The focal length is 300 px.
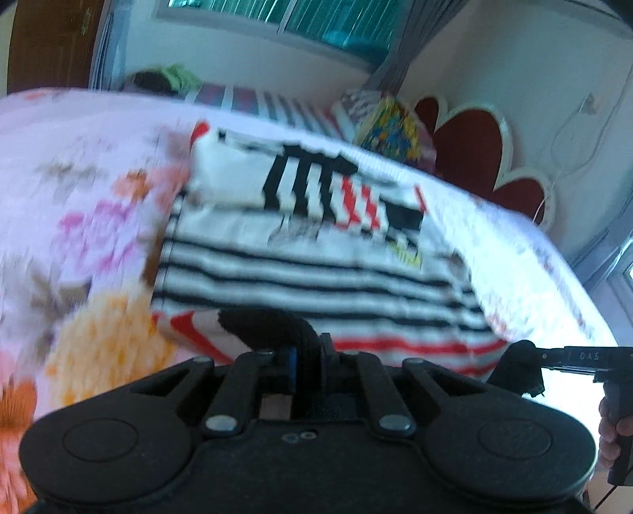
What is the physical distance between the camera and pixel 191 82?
4.282 ft

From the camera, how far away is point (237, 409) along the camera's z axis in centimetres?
6.6

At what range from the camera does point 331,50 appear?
158.0cm

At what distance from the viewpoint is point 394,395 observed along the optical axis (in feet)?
0.235

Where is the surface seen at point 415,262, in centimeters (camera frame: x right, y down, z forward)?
(15.0, -1.0, 39.5)

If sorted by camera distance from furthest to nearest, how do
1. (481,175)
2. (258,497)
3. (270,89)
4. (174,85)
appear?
(270,89) > (481,175) > (174,85) > (258,497)

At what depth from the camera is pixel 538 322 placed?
460mm

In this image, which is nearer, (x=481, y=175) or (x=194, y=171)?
(x=194, y=171)

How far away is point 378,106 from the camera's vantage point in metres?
1.453

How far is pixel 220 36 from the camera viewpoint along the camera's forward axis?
133.9 cm

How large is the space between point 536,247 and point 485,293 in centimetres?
55.9

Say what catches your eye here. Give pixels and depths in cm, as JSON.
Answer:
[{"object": "striped shirt", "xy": [316, 272], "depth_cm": 30.6}, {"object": "flowered bed", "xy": [99, 221], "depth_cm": 23.7}]

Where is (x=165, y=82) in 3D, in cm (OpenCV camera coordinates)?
(-73.4, -95.6, 115.7)

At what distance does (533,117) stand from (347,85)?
1255 millimetres

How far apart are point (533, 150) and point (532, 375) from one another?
1497mm

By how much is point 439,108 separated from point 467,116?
281mm

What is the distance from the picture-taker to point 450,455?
0.046 metres

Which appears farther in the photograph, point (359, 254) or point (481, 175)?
point (481, 175)
